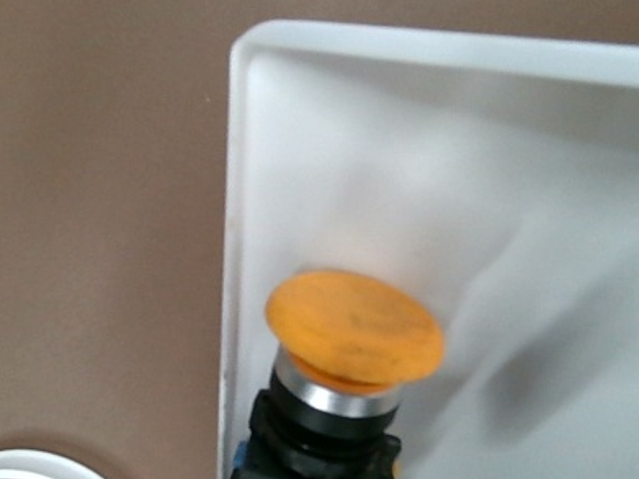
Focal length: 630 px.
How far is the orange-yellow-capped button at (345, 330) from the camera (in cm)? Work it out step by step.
True size ≈ 5.1 cm
Endpoints: (266, 315), (443, 350)
Size in pixels = √((443 - 266)² + (350 - 315)²) = 180 px
Depth = focal length · true size / size in pixels = 630 · 5.1 / 180 = 17.9 cm
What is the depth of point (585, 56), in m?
0.13
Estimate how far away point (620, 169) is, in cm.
15.9
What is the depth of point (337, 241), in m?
0.19
